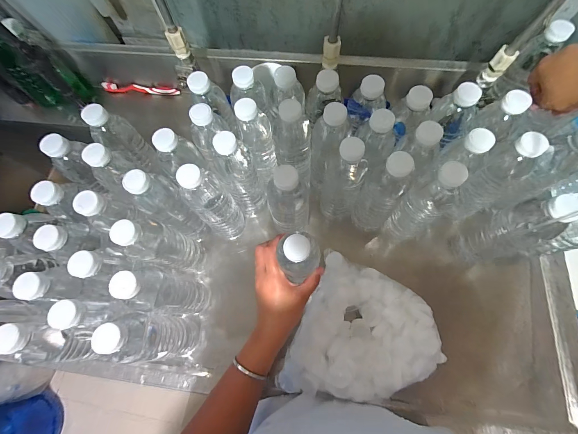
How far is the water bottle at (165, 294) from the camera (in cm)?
40.7
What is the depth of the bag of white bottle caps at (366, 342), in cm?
42.8
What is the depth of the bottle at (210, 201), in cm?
44.5
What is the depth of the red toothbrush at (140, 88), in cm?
66.0
